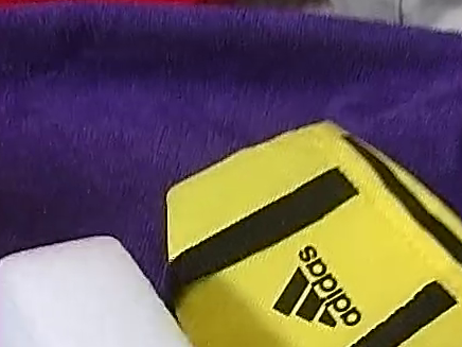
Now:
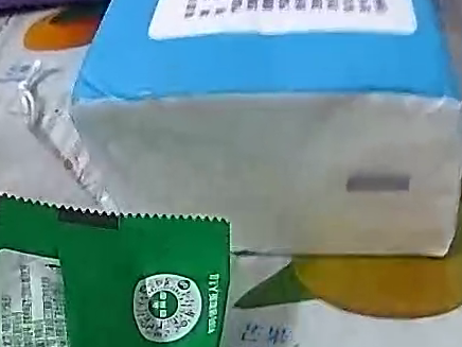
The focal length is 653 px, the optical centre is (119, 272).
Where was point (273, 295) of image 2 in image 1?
out of view
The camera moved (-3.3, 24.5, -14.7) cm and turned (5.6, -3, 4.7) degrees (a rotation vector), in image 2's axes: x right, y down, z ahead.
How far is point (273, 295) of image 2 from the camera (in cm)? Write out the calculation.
Same point in image 1: out of view, so can't triangulate
Depth ≈ 16.3 cm
